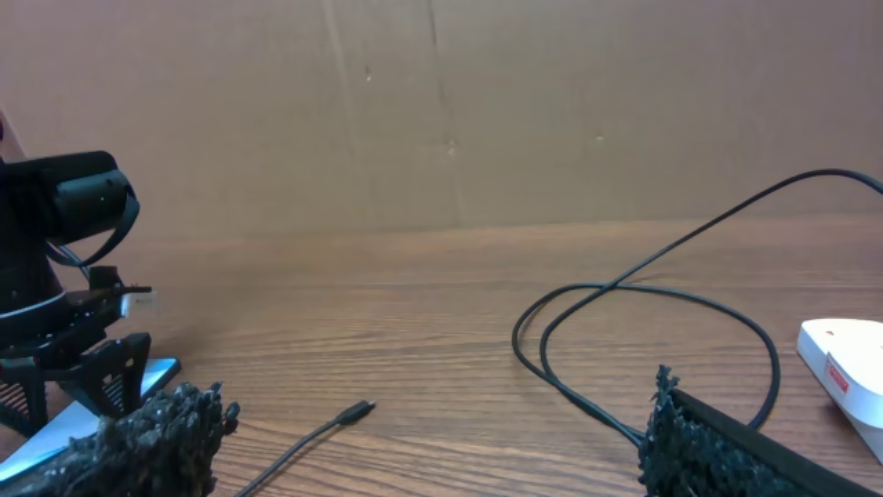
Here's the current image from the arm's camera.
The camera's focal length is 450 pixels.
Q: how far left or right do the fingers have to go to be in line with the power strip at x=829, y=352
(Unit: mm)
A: Right 243 millimetres
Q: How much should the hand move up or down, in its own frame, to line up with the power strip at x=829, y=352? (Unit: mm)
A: Down 104 millimetres
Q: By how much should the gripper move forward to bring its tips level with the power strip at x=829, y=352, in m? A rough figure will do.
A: Around 0.15 metres
